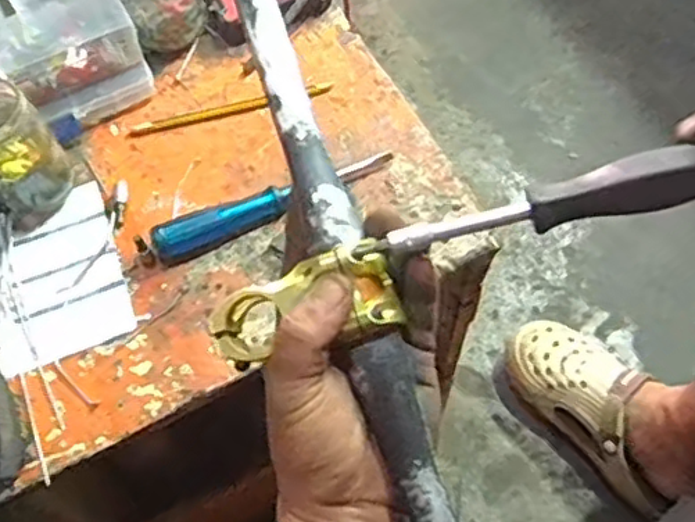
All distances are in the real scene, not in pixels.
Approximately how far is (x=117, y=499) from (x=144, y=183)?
369 millimetres

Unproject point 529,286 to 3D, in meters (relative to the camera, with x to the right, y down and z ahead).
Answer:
(0.254, 0.036, 1.094)

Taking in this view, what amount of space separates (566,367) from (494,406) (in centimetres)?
11.6

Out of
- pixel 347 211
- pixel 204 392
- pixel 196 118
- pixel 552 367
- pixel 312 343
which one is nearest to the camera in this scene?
pixel 312 343

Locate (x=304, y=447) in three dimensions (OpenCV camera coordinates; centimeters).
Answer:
(-2.0, 8.6, 36.6)

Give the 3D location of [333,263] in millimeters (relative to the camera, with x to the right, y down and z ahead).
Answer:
(-7, 1, 375)

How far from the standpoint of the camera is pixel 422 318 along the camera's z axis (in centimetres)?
39.9

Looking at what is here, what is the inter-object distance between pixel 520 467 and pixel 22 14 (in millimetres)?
770

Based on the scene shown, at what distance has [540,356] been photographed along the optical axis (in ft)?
3.213

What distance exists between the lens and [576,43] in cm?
131.7

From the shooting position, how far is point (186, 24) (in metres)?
0.677

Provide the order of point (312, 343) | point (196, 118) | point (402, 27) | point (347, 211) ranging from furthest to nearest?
point (402, 27)
point (196, 118)
point (347, 211)
point (312, 343)

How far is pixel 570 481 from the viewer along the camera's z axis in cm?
100.3

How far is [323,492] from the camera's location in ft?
1.217

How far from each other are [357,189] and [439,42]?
0.760 m

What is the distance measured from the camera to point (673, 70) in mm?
1329

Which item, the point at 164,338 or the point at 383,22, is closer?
the point at 164,338

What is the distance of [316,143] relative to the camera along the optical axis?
40.2 cm

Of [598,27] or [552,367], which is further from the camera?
[598,27]

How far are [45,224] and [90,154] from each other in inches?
2.86

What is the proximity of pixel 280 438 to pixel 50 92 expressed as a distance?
41.8cm

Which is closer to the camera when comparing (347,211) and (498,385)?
(347,211)

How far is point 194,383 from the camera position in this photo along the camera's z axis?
56.8 centimetres
